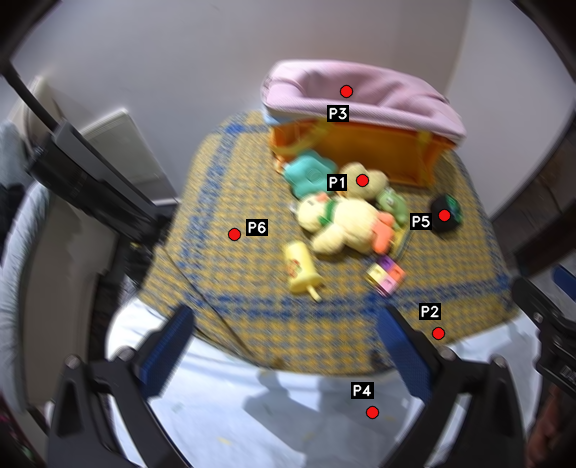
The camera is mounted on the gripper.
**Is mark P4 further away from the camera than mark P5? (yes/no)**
no

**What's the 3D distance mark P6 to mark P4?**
About 0.306 metres.

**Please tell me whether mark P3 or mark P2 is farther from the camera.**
Mark P3 is farther.

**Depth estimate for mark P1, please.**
Mark P1 sits about 0.291 metres away.

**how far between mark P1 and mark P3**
Just about 0.191 metres.

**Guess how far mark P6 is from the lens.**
Somewhere near 0.326 metres.

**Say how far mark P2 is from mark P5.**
roughly 0.171 metres

